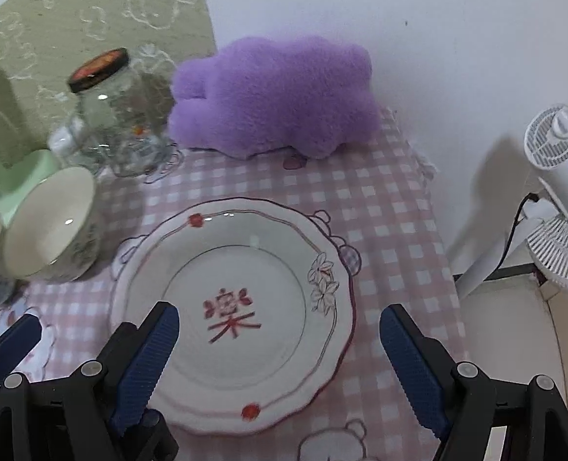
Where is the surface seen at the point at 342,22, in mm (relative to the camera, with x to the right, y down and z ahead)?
(69, -239, 282)

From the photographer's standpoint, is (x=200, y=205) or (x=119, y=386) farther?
(x=200, y=205)

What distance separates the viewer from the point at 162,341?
95 millimetres

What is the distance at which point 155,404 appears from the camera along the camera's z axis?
159mm

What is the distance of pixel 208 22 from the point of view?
27.9 centimetres

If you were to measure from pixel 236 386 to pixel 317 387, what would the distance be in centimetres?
6.5

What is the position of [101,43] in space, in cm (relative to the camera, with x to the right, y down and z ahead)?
(-23.0, -23.8, 27.6)

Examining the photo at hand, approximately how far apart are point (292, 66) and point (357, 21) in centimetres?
11.8

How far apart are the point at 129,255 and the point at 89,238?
0.05 m

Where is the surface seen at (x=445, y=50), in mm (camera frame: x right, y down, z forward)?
(210, -232, 296)

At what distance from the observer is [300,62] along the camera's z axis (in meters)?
0.26

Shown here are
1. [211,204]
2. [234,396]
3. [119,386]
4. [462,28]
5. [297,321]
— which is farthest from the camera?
[462,28]

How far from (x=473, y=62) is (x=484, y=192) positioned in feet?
0.99

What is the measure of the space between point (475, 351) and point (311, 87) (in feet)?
3.26

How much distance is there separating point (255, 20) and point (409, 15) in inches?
7.15

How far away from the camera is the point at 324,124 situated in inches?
10.86

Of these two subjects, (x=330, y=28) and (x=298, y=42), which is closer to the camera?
(x=298, y=42)

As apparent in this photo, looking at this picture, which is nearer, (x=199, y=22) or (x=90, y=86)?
(x=90, y=86)

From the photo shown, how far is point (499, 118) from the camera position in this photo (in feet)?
1.23

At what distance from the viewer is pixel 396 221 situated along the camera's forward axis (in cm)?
25.5

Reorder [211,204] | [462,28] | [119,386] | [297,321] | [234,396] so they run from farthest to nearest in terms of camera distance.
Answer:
1. [462,28]
2. [211,204]
3. [297,321]
4. [234,396]
5. [119,386]

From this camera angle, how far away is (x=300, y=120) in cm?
27.7

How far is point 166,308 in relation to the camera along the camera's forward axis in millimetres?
103
